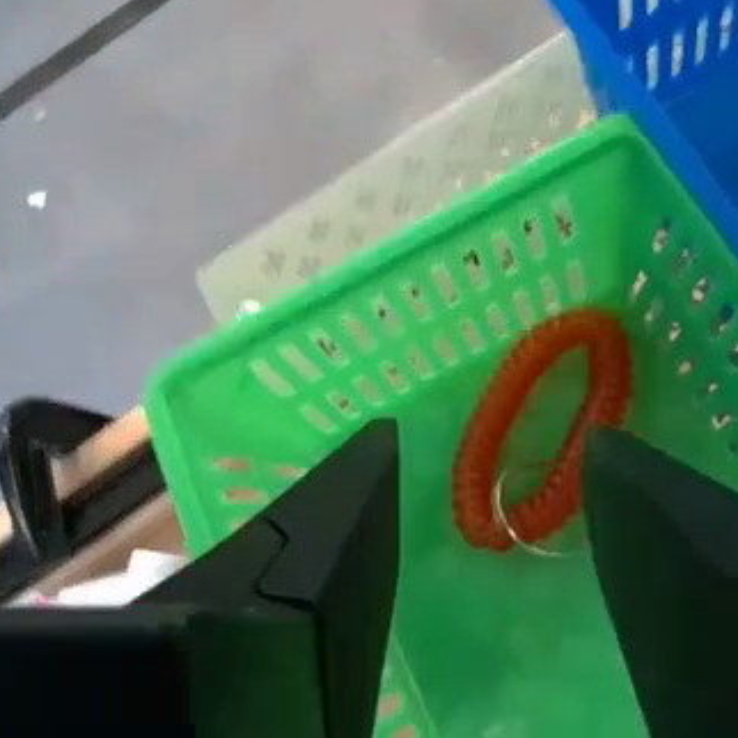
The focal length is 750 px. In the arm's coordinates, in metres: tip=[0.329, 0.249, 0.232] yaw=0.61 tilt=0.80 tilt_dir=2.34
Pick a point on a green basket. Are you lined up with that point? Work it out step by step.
Green basket: at (372, 365)
Where the gripper would land, going straight down: (514, 546)
Gap right in the picture ≈ -0.029 m
Gap up in the picture ≈ 0.037 m
Picture right, in the arm's axes = (cos(yaw), sin(yaw)) = (cos(0.61), sin(0.61)) = (0.820, 0.573)
Picture up, in the arm's axes = (-sin(yaw), cos(yaw)) = (-0.573, 0.820)
Move = gap right × picture right + gap up × picture up = -0.029 × (0.820, 0.573) + 0.037 × (-0.573, 0.820) = (-0.045, 0.014) m
Target = tip + move = (0.329, 0.249) + (-0.045, 0.014) = (0.284, 0.263) m
Length of the move = √((-0.045)² + 0.014²) = 0.047 m
Lined up (within 0.02 m)? 0.047 ≥ 0.02, so no
